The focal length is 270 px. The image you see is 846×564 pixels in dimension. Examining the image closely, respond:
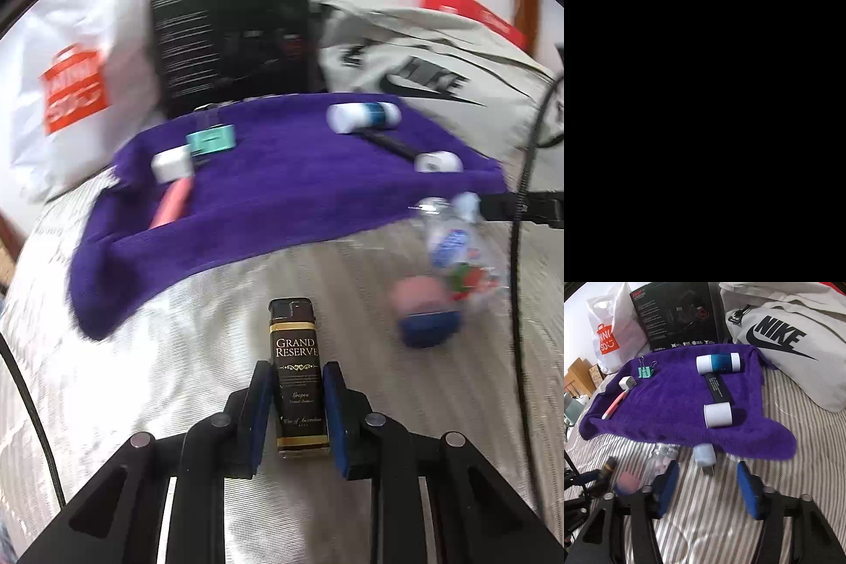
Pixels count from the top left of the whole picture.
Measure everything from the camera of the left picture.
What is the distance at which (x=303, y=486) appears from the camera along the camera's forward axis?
0.319 ft

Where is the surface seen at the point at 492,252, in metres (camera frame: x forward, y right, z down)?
(0.168, 0.171, -0.028)

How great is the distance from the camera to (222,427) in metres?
0.071

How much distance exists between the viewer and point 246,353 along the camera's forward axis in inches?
5.45

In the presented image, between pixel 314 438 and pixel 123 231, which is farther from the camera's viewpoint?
pixel 123 231

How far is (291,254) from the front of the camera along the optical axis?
0.174 metres

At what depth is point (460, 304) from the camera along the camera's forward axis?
0.139 metres

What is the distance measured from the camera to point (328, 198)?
0.504ft

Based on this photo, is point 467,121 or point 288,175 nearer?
point 288,175

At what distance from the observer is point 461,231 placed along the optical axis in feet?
0.445

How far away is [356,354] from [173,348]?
0.104 meters

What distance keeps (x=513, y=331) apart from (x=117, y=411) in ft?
0.848

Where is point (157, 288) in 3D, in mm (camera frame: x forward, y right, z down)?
(163, -82, 3)

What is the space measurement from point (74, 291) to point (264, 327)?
11.5 centimetres

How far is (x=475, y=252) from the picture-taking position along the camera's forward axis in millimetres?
126

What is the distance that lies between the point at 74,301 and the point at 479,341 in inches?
9.55

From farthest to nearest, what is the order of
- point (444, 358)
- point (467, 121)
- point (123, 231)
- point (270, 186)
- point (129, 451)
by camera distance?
point (467, 121), point (270, 186), point (123, 231), point (444, 358), point (129, 451)
